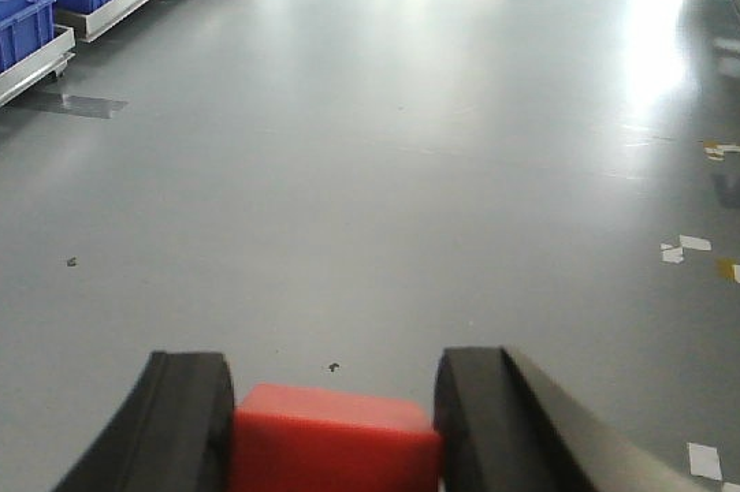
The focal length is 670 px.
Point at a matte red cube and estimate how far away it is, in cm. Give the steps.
Location: (335, 472)
Opposite edges: (231, 471), (437, 488)
Apparent span = √((437 − 231)² + (488 − 471)²) = 207 px
Actual span ≈ 3.3 cm
Depth = focal length × actual span / apparent span = 670 × 3.3 / 207 = 10.7 cm
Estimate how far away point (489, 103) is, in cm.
235.5
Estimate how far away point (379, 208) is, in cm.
186.6
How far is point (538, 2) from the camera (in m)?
3.167
